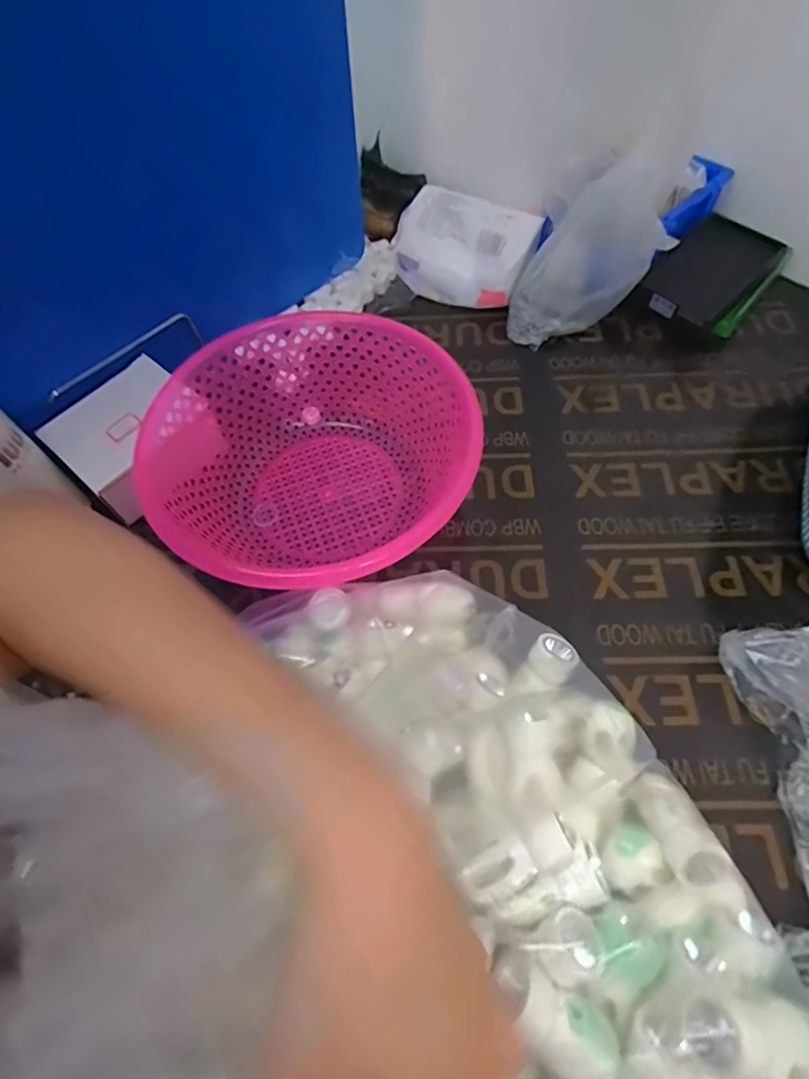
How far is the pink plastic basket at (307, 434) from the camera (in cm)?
45.5
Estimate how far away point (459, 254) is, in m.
0.569
